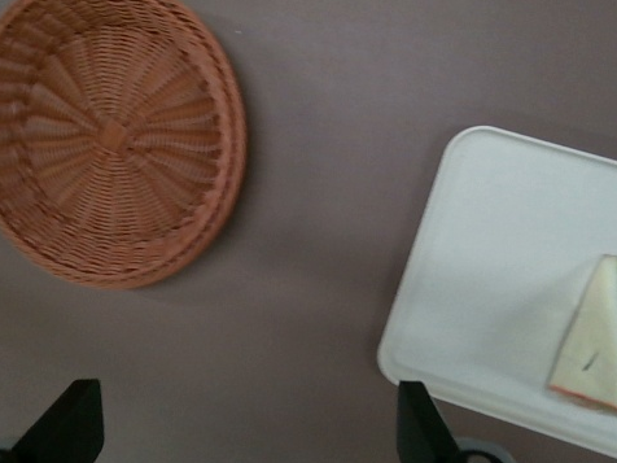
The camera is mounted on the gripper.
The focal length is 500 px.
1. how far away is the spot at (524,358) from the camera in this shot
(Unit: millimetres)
495 mm, roughly.
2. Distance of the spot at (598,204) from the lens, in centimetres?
Maybe 46.4 cm.
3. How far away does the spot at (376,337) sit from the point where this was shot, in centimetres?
I'd estimate 51.4 cm.
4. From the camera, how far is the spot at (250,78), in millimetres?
It's about 488 mm away.
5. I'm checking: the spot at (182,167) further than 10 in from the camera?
Yes.
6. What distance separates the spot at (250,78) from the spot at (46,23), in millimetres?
I get 203 mm.
